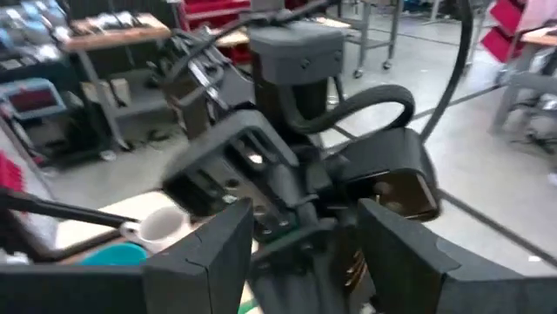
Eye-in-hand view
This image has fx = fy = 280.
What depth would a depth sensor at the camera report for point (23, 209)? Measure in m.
roughly 0.48m
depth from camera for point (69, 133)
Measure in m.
roughly 2.30m
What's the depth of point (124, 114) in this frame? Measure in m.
roughly 2.51m
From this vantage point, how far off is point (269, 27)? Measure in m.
roughly 0.19m
